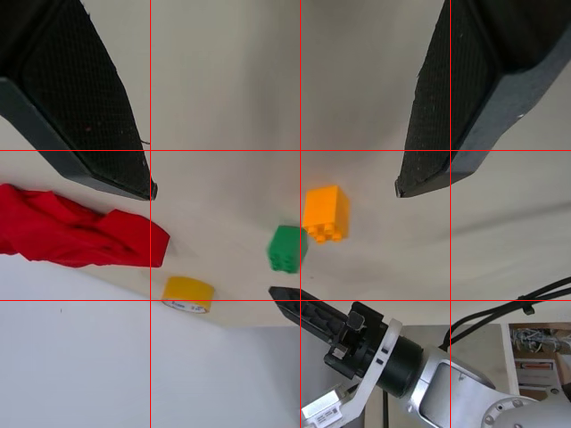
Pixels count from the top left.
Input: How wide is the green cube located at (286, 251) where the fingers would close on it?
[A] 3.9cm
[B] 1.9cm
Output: [A]
